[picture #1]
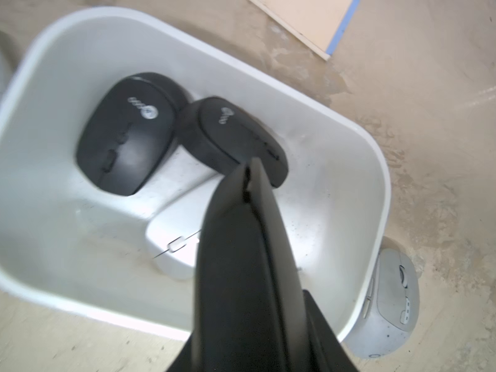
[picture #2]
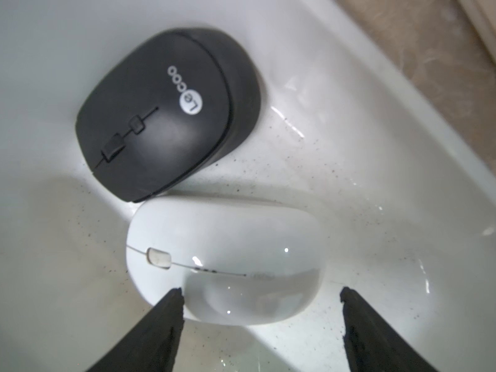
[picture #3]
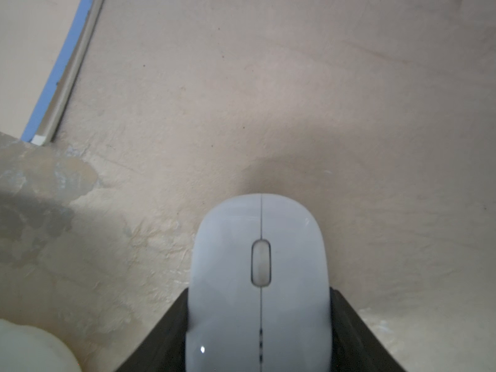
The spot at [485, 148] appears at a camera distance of 10.8 cm.
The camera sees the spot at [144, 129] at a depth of 13.0 cm.
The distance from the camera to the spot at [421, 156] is 11.2 cm.
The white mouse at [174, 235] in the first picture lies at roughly 17.2 cm from the camera.
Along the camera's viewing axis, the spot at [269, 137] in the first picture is 18.2 cm out.
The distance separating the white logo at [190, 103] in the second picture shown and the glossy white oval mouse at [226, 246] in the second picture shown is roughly 6.4 cm.
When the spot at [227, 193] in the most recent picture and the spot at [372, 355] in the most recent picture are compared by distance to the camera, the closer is the spot at [372, 355] in the most recent picture.
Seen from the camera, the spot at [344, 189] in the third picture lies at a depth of 11.6 cm.
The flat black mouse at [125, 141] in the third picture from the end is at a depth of 16.6 cm.
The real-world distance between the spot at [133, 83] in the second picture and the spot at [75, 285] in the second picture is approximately 10.8 cm.
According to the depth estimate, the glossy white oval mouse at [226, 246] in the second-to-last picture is 10.3 cm from the camera.
